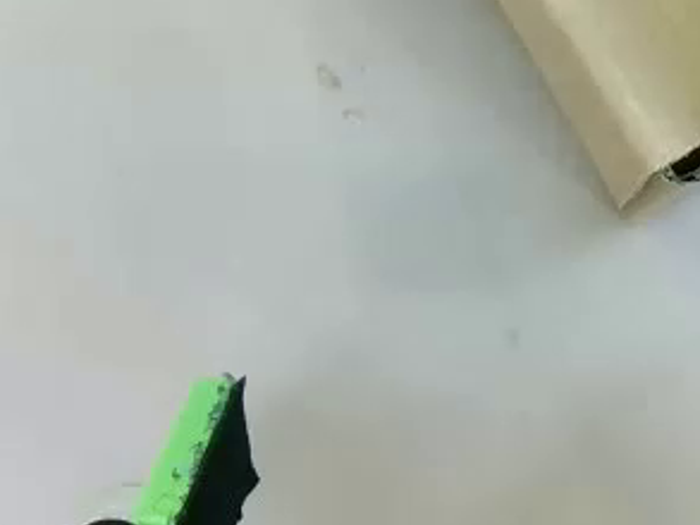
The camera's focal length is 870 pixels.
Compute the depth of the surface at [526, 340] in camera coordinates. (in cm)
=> roughly 23.8 cm
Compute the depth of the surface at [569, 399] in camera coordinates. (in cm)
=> roughly 23.5 cm
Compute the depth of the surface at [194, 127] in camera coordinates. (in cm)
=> roughly 26.3 cm
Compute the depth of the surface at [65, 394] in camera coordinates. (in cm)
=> roughly 27.2 cm
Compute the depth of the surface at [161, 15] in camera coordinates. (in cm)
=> roughly 26.7 cm
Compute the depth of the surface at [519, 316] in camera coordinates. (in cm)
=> roughly 23.9 cm
